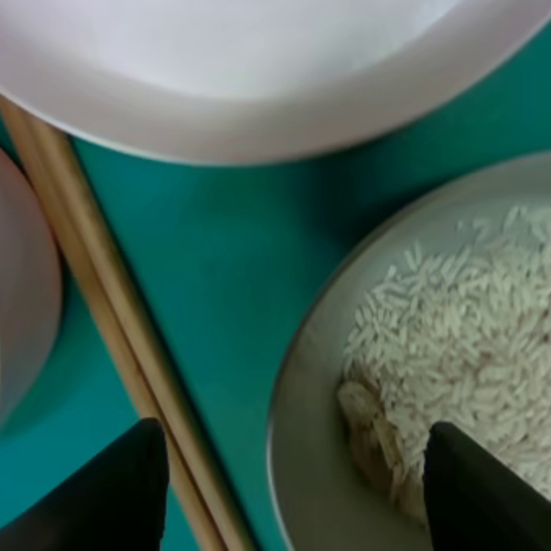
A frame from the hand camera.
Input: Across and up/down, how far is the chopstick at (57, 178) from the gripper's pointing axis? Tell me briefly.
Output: The gripper should go 64 millimetres left and 31 millimetres up.
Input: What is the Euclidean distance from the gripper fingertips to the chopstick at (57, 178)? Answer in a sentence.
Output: From the fingertips, the distance to the chopstick at (57, 178) comes to 98 millimetres.
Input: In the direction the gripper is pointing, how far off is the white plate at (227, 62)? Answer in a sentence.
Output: Depth-wise, along the approach, the white plate at (227, 62) lies in front of the fingers by 69 millimetres.
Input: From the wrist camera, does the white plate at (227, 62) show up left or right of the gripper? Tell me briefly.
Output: The white plate at (227, 62) lies to the gripper's left.
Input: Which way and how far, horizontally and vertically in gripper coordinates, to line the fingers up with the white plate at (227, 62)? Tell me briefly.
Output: Go 17 millimetres left and 60 millimetres up.
